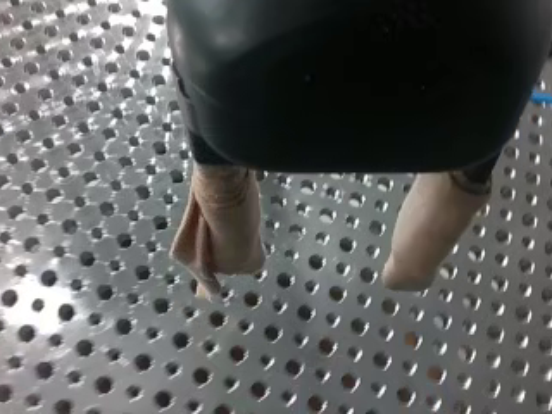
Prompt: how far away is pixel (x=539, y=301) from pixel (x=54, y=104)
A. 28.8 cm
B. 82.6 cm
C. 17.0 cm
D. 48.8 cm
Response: A. 28.8 cm

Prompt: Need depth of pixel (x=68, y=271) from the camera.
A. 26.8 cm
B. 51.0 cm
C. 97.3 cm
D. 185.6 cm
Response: A. 26.8 cm

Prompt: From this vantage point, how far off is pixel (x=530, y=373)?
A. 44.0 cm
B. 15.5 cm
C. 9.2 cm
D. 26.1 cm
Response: D. 26.1 cm

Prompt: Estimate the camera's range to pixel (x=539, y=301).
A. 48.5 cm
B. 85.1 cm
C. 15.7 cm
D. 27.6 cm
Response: D. 27.6 cm

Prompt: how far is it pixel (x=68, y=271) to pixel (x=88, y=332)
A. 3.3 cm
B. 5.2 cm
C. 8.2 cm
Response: A. 3.3 cm

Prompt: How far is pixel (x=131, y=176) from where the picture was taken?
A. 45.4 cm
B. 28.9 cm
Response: B. 28.9 cm

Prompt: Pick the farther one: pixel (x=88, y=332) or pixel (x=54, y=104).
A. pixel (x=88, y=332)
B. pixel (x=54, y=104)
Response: B. pixel (x=54, y=104)

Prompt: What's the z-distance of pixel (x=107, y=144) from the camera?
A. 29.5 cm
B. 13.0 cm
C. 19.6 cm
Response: A. 29.5 cm

